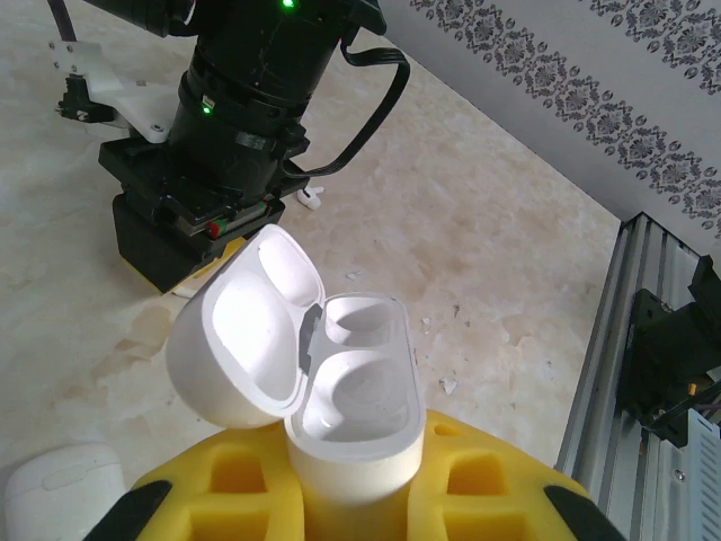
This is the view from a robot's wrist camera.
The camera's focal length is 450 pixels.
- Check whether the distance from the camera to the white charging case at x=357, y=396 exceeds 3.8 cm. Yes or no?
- Yes.
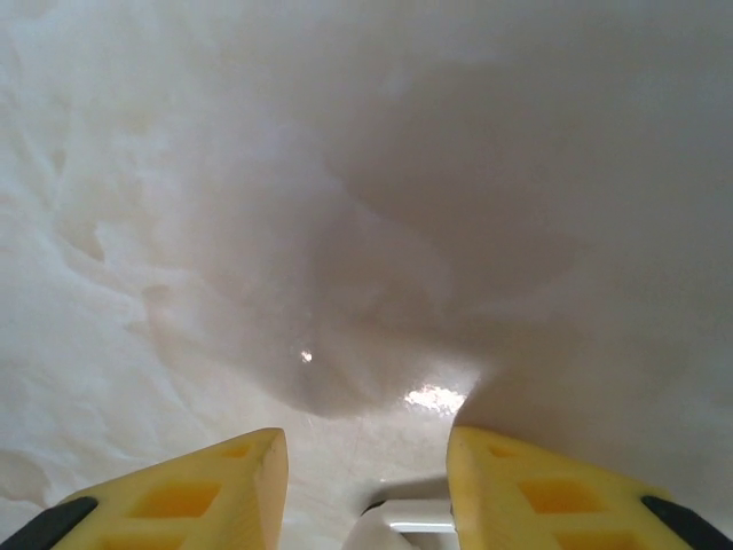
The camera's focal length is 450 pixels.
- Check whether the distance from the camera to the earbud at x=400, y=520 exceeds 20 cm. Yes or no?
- No.
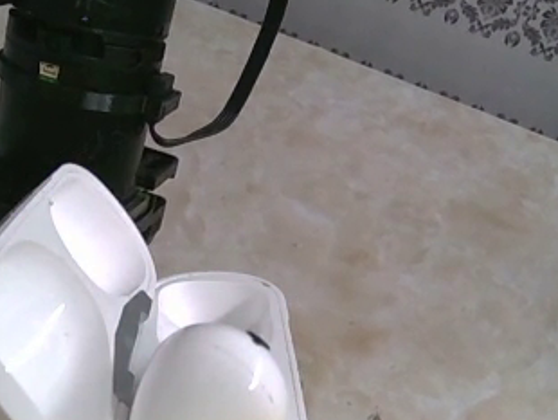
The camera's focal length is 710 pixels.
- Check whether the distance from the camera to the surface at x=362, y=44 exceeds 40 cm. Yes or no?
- Yes.
